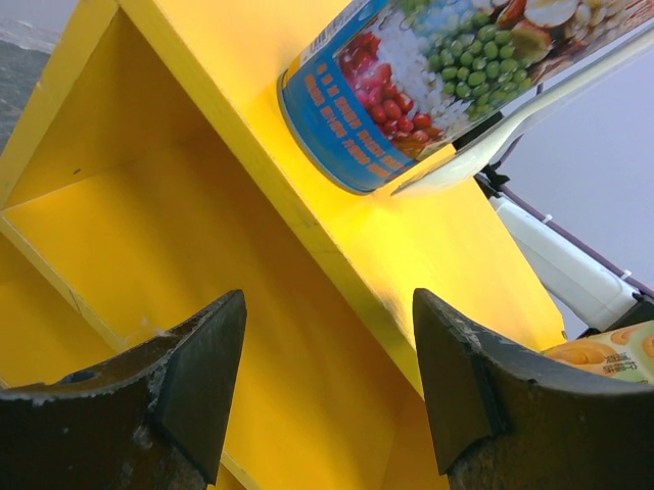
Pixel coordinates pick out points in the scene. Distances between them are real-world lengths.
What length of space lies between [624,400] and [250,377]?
0.266 meters

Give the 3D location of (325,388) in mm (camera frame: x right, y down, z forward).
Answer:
(-6, 119, 329)

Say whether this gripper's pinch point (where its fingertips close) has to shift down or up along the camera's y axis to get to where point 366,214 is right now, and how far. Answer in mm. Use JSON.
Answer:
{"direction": "up", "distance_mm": 32}

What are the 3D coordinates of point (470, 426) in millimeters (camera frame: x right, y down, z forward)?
(30, 40, 86)

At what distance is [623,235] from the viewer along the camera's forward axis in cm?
67.9

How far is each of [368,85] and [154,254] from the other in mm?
195

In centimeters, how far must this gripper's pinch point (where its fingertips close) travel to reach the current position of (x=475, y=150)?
8.0

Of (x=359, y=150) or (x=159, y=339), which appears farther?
(x=359, y=150)

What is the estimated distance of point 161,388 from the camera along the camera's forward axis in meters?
0.075

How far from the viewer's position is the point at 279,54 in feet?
0.567

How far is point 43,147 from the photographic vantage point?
0.182 meters

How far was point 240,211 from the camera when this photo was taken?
341 mm

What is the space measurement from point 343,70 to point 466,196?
19.6 cm

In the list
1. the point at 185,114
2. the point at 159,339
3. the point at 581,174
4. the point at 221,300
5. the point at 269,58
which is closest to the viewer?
the point at 159,339

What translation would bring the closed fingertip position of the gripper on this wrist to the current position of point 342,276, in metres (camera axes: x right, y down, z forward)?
(0.006, -0.007, 0.000)

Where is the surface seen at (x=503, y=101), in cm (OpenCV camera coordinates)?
(5.7, -4.8, 13.2)

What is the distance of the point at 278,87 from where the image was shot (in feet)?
0.521

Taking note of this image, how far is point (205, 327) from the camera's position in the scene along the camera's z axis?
10.3cm

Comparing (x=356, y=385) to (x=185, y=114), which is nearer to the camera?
(x=185, y=114)

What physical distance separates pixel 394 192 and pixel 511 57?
69mm

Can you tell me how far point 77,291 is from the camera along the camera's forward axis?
0.221 meters

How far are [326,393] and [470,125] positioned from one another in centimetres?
25.5

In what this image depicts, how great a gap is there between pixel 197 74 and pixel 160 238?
168 millimetres

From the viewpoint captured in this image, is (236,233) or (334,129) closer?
(334,129)

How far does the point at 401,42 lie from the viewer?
0.125 meters

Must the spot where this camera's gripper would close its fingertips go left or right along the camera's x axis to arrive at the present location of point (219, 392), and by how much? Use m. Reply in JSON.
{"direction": "left", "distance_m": 0.030}

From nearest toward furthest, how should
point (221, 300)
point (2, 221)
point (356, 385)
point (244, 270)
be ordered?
point (221, 300) < point (2, 221) < point (244, 270) < point (356, 385)
